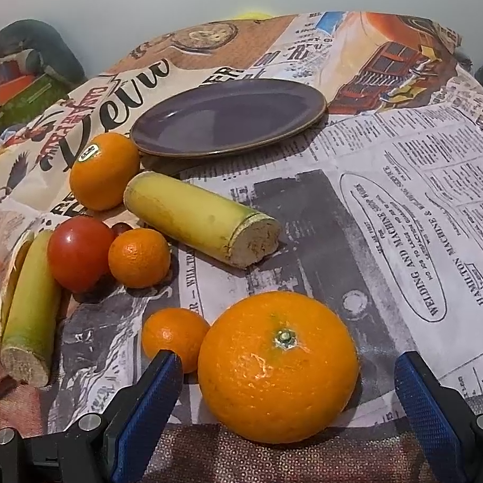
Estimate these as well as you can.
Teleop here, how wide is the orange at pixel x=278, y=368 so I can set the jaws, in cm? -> About 6.0 centimetres.
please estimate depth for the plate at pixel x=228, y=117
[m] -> Its depth is about 0.304 metres.
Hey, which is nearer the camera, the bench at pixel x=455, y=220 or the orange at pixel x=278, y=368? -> The orange is nearer the lens.
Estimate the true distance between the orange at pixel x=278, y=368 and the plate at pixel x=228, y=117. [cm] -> Somewhere around 28.0 centimetres.
